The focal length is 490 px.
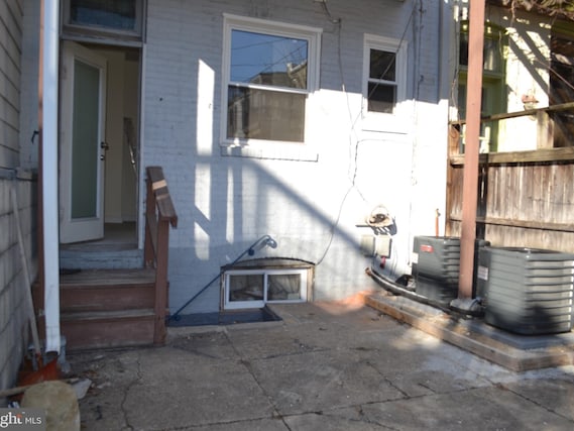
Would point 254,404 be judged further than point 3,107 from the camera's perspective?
No

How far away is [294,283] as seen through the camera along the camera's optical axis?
5.94 metres

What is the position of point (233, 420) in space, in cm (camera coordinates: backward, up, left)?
(-297, -124, 32)

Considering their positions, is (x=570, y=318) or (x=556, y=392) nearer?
(x=556, y=392)

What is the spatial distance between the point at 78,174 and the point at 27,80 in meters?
1.04

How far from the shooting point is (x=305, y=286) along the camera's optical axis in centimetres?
595

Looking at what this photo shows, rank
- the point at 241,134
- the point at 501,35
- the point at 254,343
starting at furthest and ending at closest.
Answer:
the point at 501,35 > the point at 241,134 > the point at 254,343

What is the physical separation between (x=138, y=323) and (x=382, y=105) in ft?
13.1

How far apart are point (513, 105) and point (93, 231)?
5887mm

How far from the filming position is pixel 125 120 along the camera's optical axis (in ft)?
25.1

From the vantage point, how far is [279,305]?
568cm

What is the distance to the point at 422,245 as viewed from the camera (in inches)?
212

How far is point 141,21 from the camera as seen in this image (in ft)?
17.0

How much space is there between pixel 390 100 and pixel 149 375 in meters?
4.44

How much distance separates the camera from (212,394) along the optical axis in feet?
10.9

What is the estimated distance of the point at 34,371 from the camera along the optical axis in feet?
10.8

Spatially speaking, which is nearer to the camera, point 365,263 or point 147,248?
point 147,248

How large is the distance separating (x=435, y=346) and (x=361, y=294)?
176cm

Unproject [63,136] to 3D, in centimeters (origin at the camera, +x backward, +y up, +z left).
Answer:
(-505, 81, 229)

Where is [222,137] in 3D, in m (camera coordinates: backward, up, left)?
(-5.45, 0.87, 0.72)

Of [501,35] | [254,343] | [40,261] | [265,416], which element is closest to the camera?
[265,416]

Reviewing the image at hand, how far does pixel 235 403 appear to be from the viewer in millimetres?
3206

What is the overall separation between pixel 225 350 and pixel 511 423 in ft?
7.50
